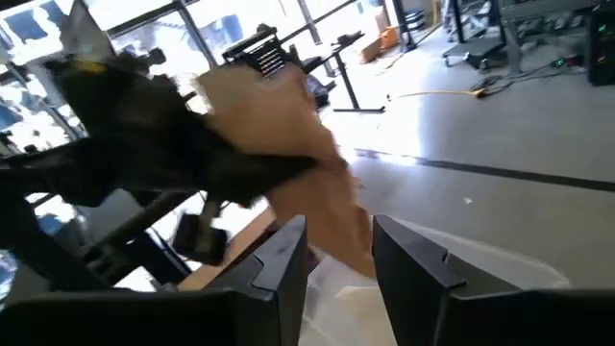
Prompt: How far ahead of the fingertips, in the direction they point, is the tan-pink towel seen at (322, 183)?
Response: About 5.4 inches along the axis.

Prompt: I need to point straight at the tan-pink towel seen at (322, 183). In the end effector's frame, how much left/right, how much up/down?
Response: Move 0.1 inches to the left and 1.6 inches down.

